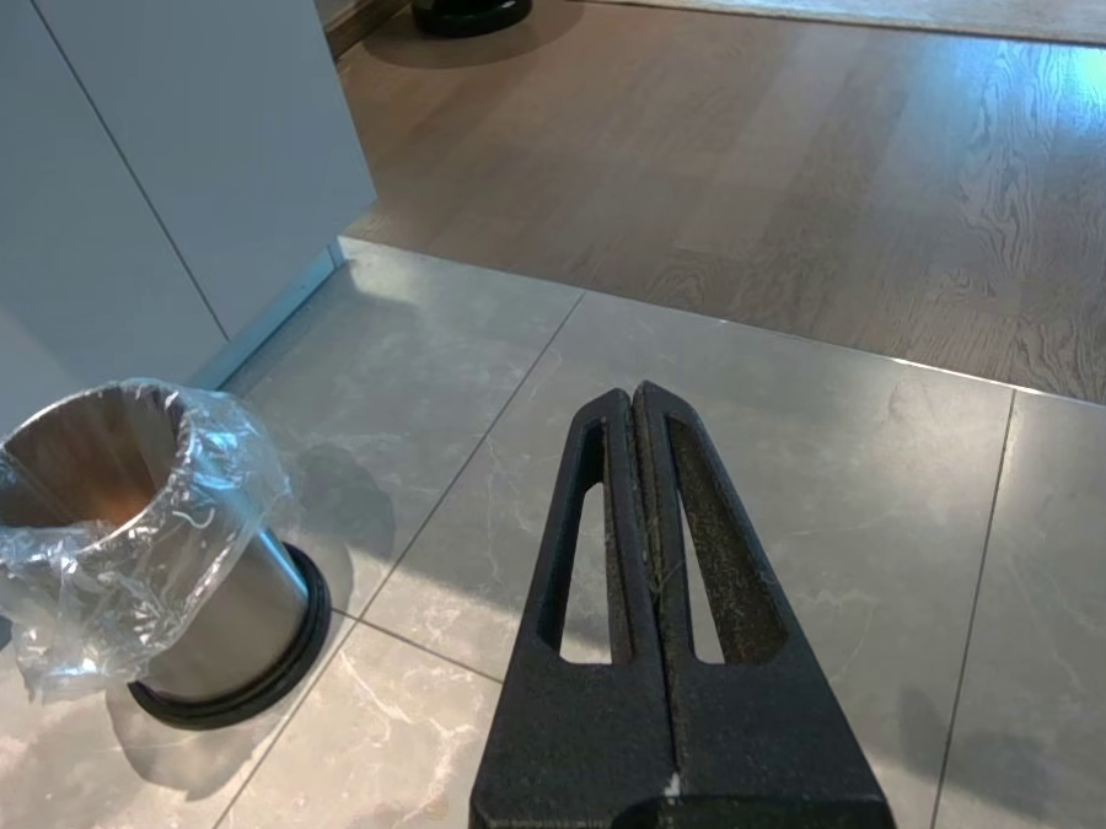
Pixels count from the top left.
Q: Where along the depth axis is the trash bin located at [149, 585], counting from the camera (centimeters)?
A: 59.5 centimeters.
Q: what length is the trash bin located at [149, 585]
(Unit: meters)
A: 0.338 meters.
